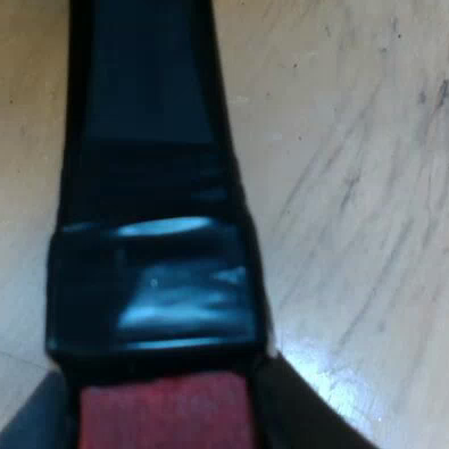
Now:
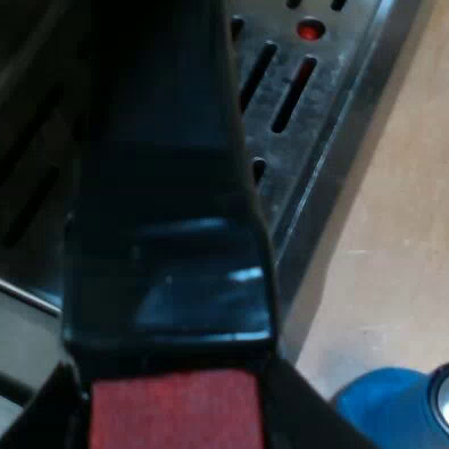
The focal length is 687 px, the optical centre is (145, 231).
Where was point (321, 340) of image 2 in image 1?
out of view
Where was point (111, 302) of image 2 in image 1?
moved
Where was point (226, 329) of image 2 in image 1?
on the gripper
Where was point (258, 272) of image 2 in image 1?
moved
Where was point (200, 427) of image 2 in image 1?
moved
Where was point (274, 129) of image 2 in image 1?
out of view
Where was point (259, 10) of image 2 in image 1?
out of view
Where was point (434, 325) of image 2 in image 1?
out of view
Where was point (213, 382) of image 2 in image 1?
moved
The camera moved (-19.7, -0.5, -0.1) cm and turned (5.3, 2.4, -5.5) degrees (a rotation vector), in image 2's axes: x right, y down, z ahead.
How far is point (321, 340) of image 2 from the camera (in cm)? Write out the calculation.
Same point in image 1: out of view, so can't triangulate
Estimated depth ≈ 27.0 cm
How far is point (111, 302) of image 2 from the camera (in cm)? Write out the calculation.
Same point in image 1: it moved, so can't triangulate
Estimated depth ≈ 8.3 cm
